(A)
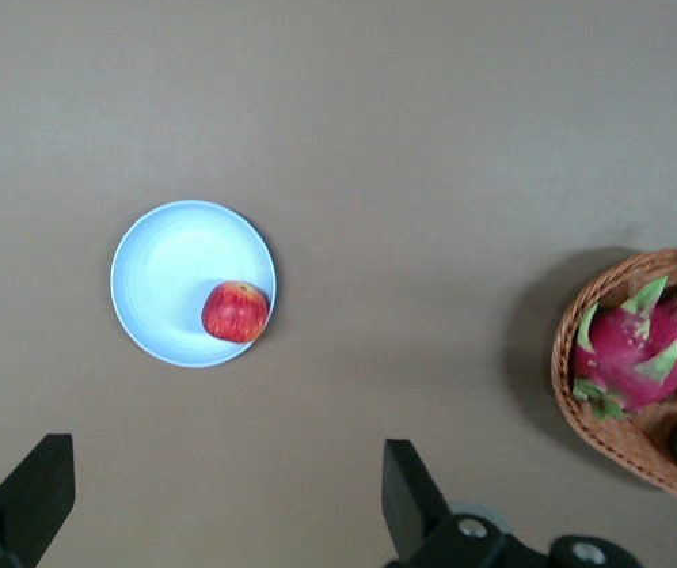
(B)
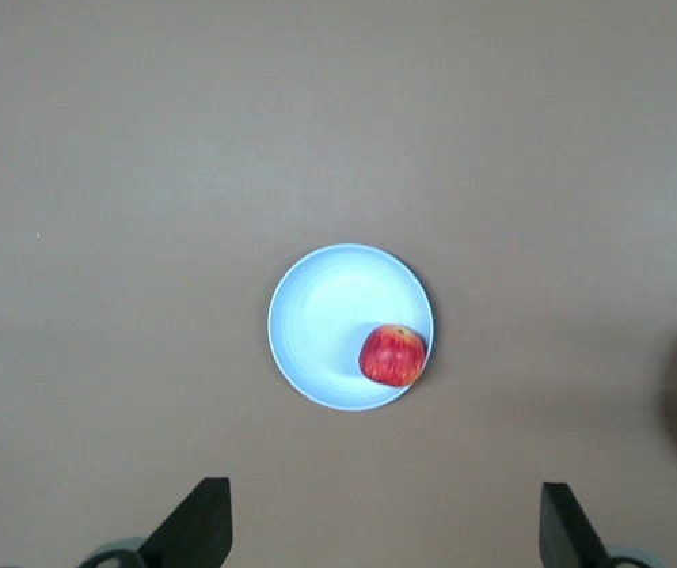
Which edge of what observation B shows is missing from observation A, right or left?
left
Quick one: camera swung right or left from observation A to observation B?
left
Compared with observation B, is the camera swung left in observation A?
no
